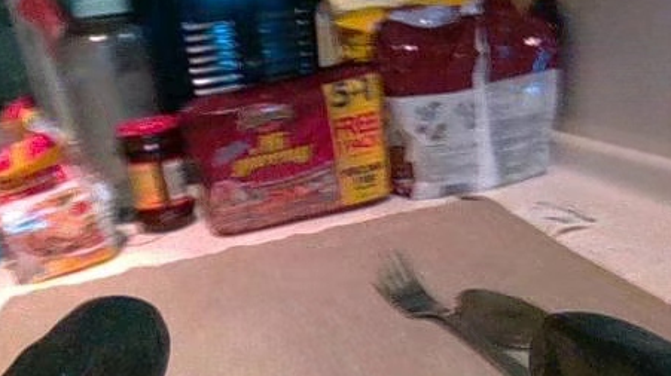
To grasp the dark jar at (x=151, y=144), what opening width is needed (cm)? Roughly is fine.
5
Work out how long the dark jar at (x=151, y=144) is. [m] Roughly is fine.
0.11
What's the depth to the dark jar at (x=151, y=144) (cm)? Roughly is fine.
57
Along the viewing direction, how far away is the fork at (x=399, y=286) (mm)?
409
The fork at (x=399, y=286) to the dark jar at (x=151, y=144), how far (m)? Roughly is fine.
0.29
